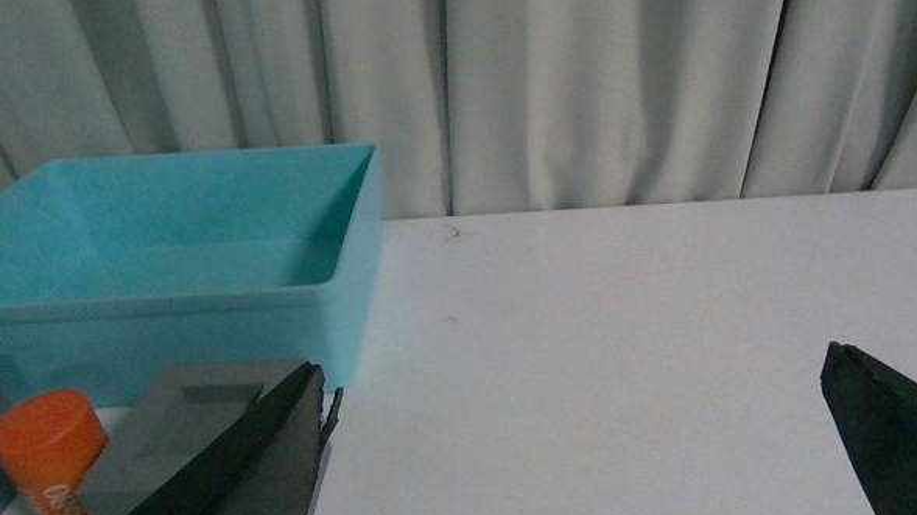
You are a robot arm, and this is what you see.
Counting only the direction the gripper points, the square-recess cube is ahead of the jaw tips by 6.7 inches.
The estimated depth of the cylinder from the camera is 13.0 inches.
With respect to the fingers, the square-recess cube is located on the left.
The lateral and vertical move bringing the gripper in line with the cylinder is 9.8 inches to the left and 8.0 inches down.
